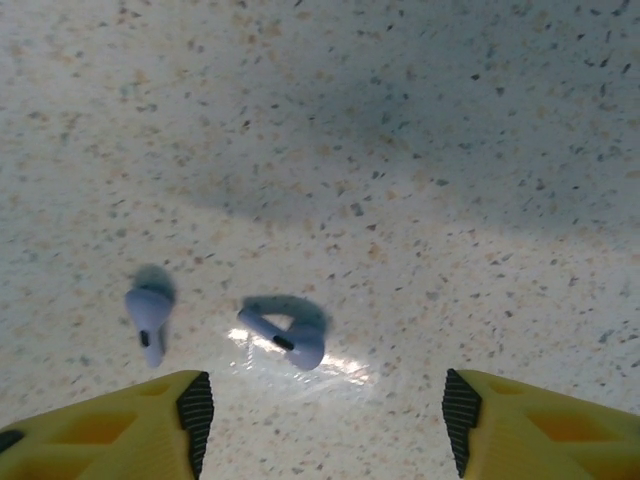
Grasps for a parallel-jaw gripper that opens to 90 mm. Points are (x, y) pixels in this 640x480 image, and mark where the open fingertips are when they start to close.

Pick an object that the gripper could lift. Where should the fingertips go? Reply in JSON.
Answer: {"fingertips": [[116, 328], [203, 323]]}

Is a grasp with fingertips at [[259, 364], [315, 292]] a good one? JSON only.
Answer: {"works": true}

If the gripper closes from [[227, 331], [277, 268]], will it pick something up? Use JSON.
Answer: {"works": false, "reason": "slips"}

